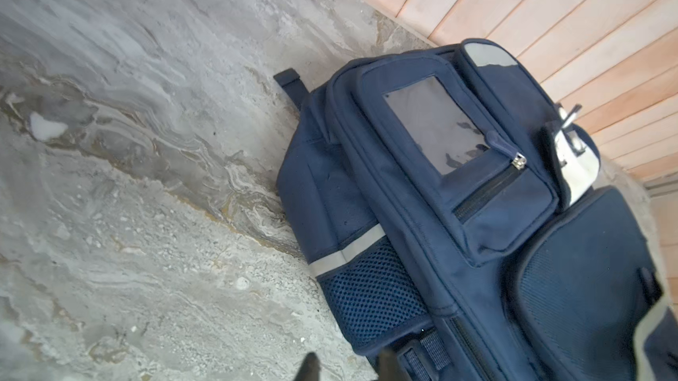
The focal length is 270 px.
alignment offset from the gripper's centerline to the strap at (288,79): left by 6.3 cm and up by 7.7 cm
the bag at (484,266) horizontal side vs hand: right
the bag forward separation from fingertips along the gripper's pointing direction: 9.2 cm
